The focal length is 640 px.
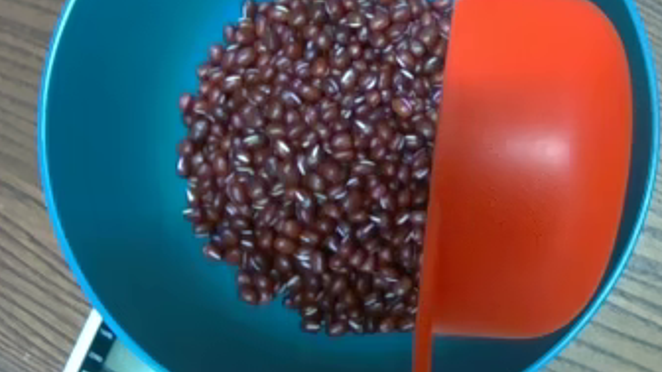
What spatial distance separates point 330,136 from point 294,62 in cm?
3.0

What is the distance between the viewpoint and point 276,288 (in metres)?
0.22

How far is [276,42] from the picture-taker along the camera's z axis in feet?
0.76

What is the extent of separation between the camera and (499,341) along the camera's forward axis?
18.2 centimetres

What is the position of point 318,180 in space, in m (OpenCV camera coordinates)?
(-0.003, -0.002, 0.217)

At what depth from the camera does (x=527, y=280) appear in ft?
0.35

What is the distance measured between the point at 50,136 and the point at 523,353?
140 mm

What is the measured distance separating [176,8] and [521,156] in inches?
5.85

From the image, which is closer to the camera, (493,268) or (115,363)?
(493,268)

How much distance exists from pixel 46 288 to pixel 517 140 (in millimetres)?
246

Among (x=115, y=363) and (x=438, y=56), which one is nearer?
(x=438, y=56)

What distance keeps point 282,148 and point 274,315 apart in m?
0.06

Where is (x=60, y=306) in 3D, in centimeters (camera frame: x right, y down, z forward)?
(-11.2, 5.1, 29.0)

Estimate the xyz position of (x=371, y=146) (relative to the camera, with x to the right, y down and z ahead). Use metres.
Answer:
(0.014, -0.013, 0.217)

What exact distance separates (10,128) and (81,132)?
0.12 m

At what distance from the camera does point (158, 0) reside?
21.1cm

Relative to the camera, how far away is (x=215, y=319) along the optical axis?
21.0cm

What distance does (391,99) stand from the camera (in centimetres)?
21.8

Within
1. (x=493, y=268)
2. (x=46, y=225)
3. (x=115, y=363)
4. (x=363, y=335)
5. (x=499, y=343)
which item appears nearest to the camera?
(x=493, y=268)

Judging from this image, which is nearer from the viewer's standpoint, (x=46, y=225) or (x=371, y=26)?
(x=371, y=26)

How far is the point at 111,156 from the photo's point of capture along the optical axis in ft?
0.68

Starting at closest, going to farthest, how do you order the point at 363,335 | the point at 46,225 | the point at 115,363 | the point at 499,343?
the point at 499,343 → the point at 363,335 → the point at 115,363 → the point at 46,225

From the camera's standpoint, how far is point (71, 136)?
193mm
